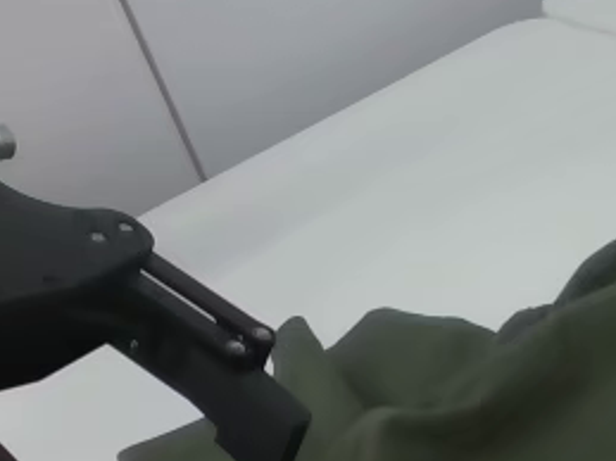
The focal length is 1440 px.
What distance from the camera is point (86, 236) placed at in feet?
1.109

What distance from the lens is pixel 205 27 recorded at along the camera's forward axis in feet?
2.783

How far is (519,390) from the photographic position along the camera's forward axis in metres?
0.502

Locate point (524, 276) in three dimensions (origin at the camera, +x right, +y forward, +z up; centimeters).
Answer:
(8.8, 58.3, -1.9)

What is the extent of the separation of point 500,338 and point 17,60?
0.382 meters

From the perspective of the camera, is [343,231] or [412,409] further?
[343,231]

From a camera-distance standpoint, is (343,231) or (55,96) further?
(55,96)

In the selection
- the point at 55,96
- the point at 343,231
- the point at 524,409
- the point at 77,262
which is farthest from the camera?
the point at 55,96

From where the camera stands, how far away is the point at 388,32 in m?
0.883

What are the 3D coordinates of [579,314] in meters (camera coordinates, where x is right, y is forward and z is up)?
(0.100, 0.530, -0.031)

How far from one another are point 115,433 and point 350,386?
110mm

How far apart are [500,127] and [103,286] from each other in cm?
42.0

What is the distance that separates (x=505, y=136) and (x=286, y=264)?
0.127m

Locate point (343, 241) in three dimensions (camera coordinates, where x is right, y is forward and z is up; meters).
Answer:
(0.017, 0.672, -0.005)

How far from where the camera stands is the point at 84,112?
82.8 centimetres

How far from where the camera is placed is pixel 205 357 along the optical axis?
330 millimetres

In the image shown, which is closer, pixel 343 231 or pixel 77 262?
pixel 77 262

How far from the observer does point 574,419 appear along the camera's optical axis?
0.482 metres

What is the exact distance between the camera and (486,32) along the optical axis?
90.1 cm

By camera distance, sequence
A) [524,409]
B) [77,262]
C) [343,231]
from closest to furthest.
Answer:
[77,262] < [524,409] < [343,231]

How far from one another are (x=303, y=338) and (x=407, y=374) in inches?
2.42

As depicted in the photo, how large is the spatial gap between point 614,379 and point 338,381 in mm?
108

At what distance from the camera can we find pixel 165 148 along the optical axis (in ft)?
2.795
